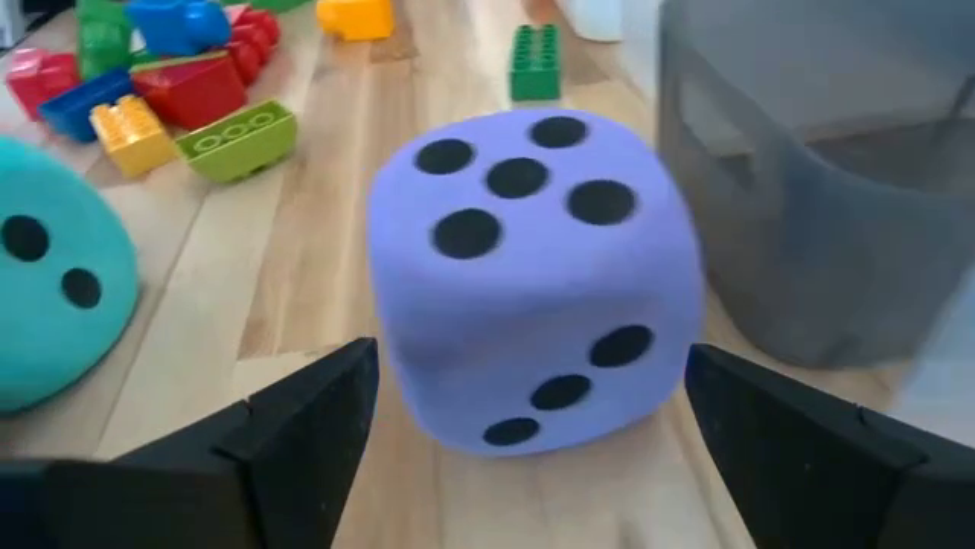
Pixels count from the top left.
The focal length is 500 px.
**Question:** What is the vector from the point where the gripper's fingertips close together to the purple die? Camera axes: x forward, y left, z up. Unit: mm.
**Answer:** (0, 1, 26)

